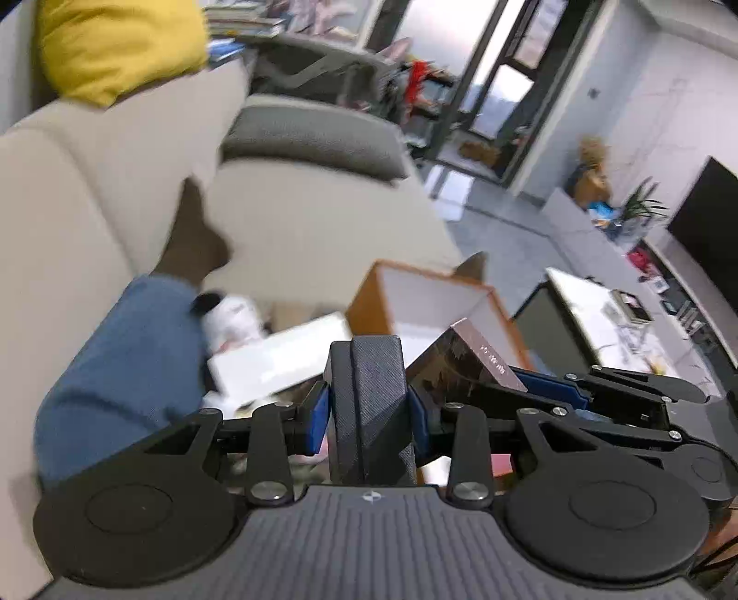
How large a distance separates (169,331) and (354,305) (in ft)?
0.814

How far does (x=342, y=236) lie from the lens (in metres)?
0.676

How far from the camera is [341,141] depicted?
33.59 inches

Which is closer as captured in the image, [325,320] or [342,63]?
[325,320]

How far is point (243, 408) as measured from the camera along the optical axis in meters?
0.322

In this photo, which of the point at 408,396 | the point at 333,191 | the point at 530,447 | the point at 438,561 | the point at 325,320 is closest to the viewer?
the point at 438,561

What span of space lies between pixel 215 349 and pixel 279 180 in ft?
1.784

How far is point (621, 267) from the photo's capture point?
241.1 centimetres

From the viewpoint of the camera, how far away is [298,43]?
106.7 centimetres

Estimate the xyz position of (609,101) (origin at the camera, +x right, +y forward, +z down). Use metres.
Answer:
(2.547, 2.508, -2.318)

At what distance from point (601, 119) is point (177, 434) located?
4.238 m

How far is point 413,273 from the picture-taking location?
0.469 metres

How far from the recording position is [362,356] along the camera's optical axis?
14.0cm

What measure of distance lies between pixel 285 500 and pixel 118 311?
36.2cm

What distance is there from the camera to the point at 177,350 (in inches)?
12.54

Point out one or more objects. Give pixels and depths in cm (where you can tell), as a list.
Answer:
- dark grey textured case (369, 397): 13.2 cm
- white plush toy (231, 319): 37.4 cm
- beige sofa (300, 231): 64.5 cm
- low table (614, 323): 97.5 cm
- white glasses box (277, 360)
- maroon box (471, 365)

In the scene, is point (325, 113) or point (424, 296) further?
point (325, 113)

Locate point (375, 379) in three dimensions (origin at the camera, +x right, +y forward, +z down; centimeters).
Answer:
(0.2, 13.6, 2.3)
